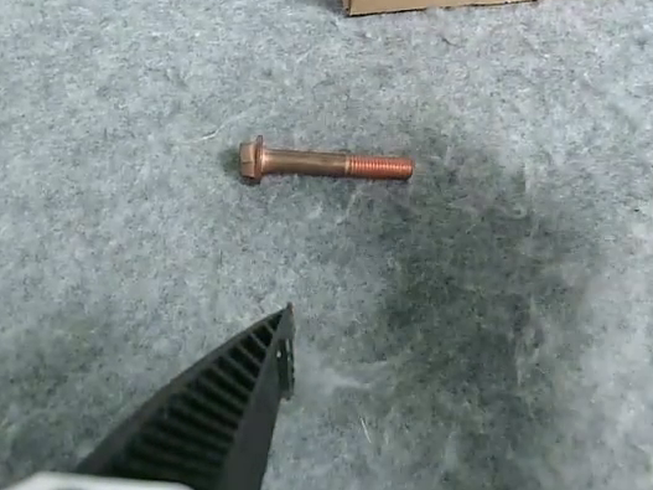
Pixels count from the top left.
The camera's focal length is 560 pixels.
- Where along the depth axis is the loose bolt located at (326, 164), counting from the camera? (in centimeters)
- The loose bolt located at (326, 164) is at a depth of 24.0 cm.
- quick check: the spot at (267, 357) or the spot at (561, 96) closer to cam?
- For the spot at (267, 357) versus the spot at (561, 96), closer to the camera is the spot at (267, 357).
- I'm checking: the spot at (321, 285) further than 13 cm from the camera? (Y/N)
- Y
